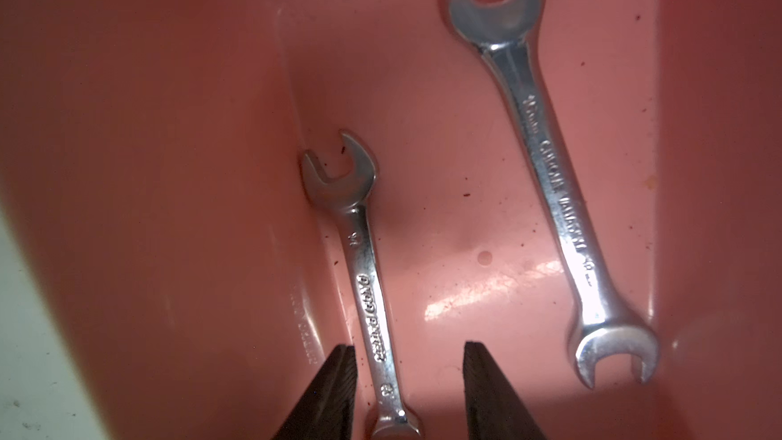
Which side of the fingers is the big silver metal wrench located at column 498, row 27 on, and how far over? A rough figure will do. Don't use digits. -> three centimetres to the right
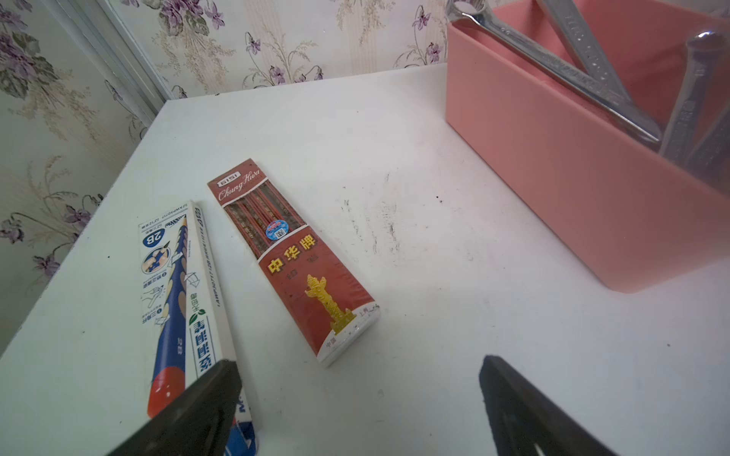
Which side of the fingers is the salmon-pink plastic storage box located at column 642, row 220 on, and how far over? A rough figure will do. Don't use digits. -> fifteen centimetres to the right
